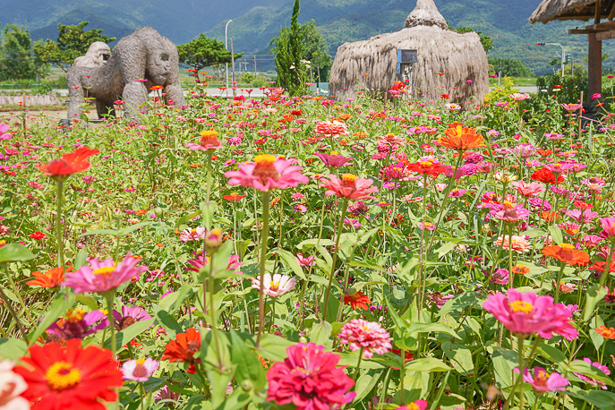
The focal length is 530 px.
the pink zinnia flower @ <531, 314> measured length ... 8.5 cm
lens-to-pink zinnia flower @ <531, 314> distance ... 45.6 cm
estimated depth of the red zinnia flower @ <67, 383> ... 40.5 cm
